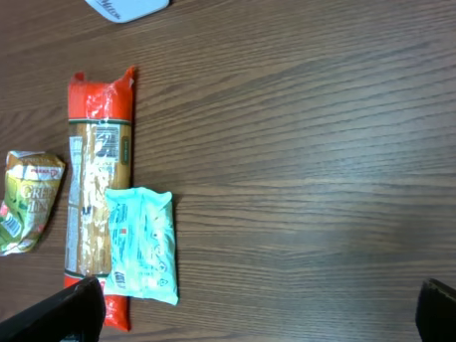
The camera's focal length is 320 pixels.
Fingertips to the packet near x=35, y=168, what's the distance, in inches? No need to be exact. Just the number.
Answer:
16
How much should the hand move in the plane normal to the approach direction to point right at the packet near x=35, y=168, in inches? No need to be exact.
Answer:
11 to the left, then 3 down
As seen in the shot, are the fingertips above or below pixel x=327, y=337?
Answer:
above
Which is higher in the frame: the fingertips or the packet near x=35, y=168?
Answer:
the packet near x=35, y=168
